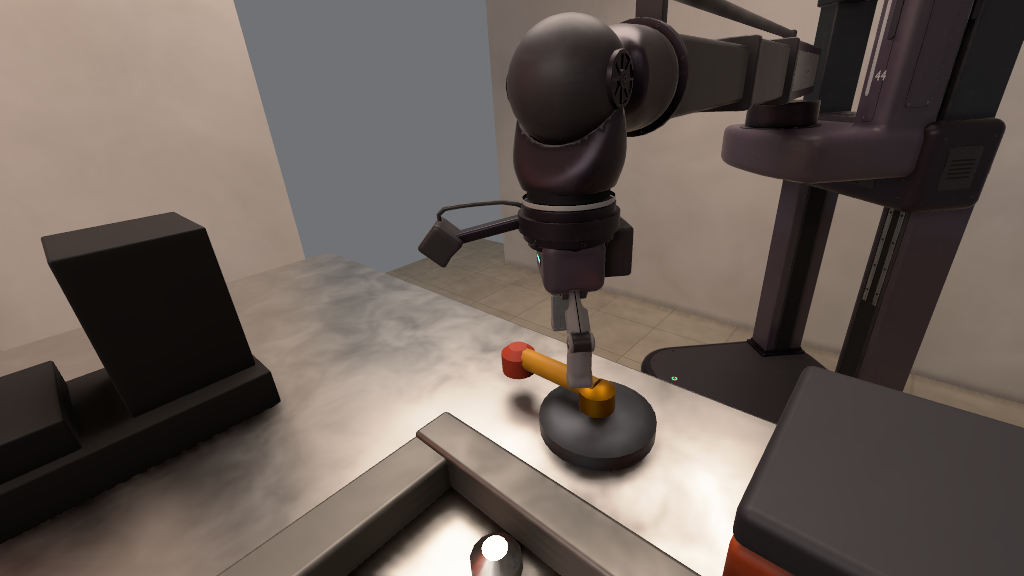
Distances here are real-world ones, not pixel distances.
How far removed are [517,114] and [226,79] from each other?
1446 mm

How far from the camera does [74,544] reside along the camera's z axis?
0.900 feet

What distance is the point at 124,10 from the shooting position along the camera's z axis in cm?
110.3

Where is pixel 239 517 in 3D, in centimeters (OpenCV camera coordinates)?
(-18.1, 15.2, 28.5)

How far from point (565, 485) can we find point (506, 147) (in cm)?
261.0

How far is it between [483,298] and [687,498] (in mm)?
2310

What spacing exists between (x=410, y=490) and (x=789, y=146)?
93.9 cm

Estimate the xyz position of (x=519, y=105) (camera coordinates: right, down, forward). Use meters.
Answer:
(0.004, -0.107, 0.251)

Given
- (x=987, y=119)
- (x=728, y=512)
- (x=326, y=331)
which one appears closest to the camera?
(x=728, y=512)

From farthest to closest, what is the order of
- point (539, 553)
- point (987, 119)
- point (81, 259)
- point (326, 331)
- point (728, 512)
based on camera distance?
point (987, 119)
point (326, 331)
point (81, 259)
point (728, 512)
point (539, 553)

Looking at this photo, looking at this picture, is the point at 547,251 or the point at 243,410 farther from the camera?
the point at 243,410

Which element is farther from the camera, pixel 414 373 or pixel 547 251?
pixel 414 373

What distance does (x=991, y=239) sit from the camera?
4.658ft

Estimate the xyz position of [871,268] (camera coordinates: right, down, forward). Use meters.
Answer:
(0.815, -0.044, 0.974)

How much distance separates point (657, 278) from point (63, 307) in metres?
2.292

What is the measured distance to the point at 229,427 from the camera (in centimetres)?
36.5

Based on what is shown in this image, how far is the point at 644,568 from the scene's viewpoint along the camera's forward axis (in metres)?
0.170

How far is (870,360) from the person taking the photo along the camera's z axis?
39.53 inches

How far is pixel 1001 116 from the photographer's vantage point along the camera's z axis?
1.316 m

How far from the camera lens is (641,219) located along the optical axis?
2.243m

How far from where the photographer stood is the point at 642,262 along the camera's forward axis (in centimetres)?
232.7

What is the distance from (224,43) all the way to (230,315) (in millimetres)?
1324

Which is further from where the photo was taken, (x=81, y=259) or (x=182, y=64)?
(x=182, y=64)
